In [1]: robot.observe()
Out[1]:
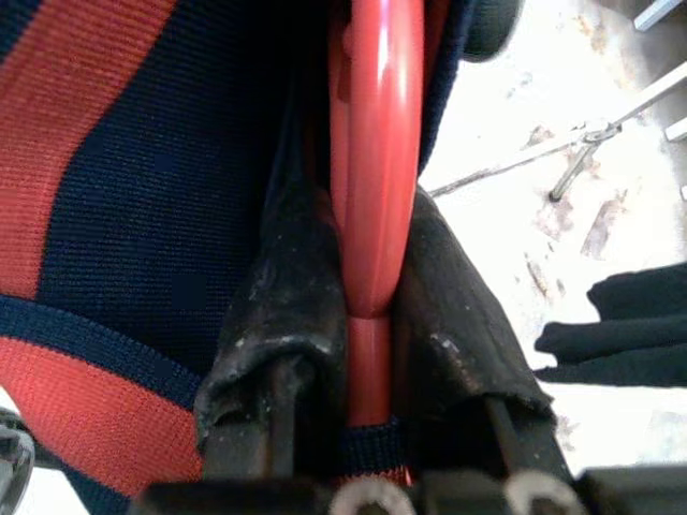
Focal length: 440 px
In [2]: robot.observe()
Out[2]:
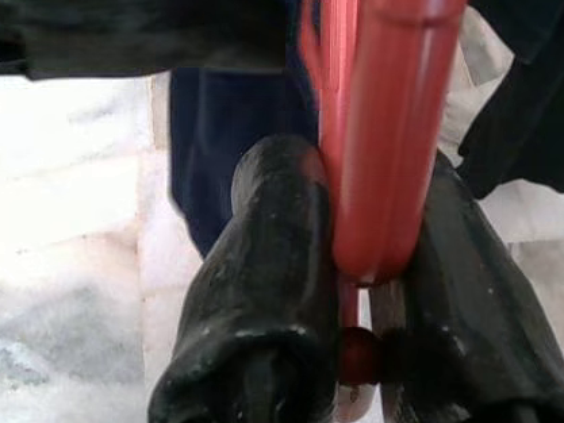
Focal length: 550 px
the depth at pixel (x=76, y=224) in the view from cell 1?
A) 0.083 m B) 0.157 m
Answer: A)
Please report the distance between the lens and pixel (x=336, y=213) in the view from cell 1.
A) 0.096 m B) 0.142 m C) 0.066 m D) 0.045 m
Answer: C)
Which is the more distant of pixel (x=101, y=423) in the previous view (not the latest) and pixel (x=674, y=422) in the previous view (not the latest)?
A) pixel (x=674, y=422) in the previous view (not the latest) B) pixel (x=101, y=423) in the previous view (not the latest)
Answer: A)
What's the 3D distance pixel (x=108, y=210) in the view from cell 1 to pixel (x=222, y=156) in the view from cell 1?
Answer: 0.025 m
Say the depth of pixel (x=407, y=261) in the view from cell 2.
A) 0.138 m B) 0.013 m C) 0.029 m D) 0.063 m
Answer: D)
